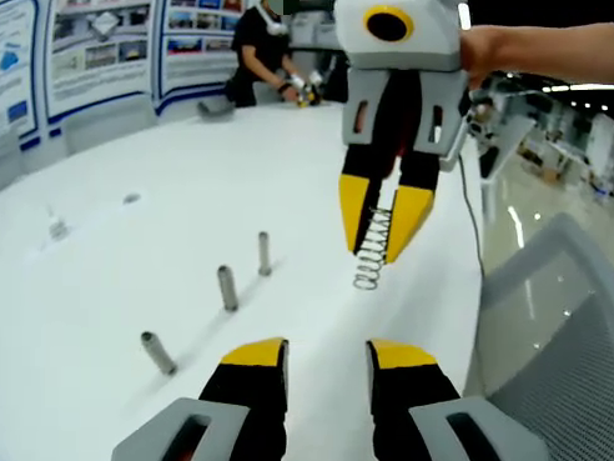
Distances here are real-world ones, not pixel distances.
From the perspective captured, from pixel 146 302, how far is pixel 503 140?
4.774 ft

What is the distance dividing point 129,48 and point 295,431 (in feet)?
7.732

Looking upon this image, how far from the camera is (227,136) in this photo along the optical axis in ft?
2.632

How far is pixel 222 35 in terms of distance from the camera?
6.406ft

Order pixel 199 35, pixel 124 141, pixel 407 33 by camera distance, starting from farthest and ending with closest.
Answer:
pixel 199 35
pixel 124 141
pixel 407 33

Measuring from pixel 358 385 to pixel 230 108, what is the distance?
1.088 meters

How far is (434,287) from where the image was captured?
313 mm

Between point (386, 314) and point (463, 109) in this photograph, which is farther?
point (386, 314)

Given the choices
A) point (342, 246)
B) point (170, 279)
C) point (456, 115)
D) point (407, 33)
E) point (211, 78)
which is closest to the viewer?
point (407, 33)

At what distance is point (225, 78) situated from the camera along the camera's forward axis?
7.442 ft

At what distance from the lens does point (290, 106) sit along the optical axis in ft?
4.658

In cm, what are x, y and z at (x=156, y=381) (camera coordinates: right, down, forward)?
(-13.9, 14.0, 18.6)

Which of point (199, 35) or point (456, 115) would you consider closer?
point (456, 115)

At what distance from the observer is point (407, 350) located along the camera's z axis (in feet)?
0.286

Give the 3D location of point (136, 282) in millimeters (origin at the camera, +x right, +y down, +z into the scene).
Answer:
(-213, 68, 278)

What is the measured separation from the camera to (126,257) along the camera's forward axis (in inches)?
12.22

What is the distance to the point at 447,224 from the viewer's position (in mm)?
451

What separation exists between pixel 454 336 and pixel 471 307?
0.191ft

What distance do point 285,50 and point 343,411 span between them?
172.8 cm

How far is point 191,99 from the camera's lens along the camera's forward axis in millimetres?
2079

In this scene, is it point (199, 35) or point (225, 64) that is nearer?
point (199, 35)

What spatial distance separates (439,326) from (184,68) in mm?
2526

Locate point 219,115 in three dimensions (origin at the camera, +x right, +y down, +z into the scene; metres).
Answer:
(-0.366, -0.463, 0.970)
